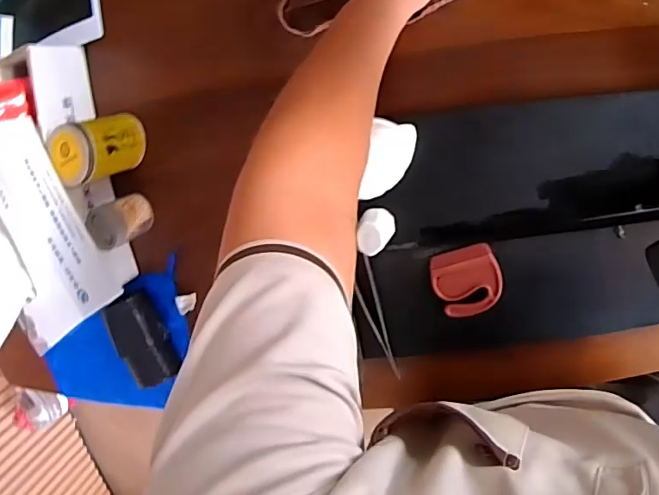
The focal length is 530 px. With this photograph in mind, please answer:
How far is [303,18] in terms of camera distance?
513mm

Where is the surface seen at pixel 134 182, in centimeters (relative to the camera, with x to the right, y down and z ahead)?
(-25.4, -7.1, 64.8)

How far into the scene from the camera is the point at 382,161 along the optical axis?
479mm

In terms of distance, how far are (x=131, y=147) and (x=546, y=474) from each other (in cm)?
53.9

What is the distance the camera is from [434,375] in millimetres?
578

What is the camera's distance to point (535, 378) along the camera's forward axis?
572 millimetres

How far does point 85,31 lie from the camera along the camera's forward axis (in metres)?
0.59

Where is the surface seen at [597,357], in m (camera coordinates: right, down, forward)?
(0.307, 0.140, 0.565)

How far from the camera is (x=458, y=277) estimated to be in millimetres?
523

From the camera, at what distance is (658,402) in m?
0.58

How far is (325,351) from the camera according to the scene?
0.852ft

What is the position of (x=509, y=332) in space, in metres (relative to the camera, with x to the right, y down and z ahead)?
(0.191, 0.096, 0.554)

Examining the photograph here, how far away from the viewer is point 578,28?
1.541 feet

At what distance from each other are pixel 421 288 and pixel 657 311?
0.849 ft
